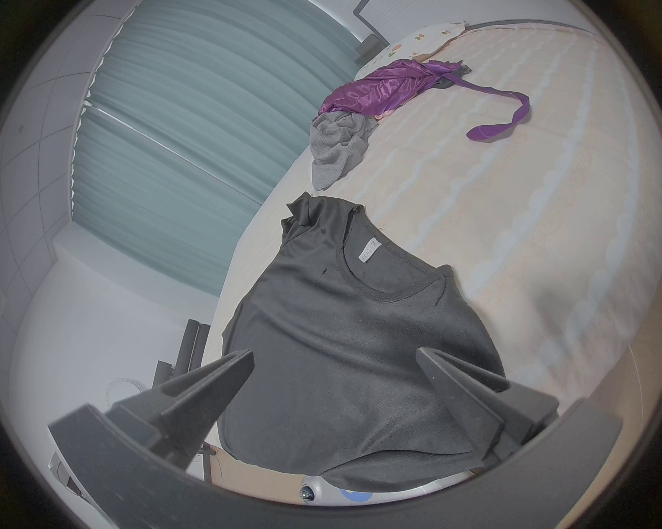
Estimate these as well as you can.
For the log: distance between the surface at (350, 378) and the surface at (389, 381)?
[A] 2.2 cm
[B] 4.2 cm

[B] 4.2 cm

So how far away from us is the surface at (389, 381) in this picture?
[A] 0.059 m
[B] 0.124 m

[B] 0.124 m

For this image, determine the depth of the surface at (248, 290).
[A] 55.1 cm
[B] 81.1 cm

[A] 55.1 cm

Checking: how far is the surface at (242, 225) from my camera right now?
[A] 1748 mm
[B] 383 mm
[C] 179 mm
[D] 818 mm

[A] 1748 mm

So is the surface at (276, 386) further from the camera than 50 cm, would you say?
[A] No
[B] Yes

[A] No

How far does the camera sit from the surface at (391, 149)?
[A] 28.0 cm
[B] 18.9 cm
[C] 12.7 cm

[A] 28.0 cm

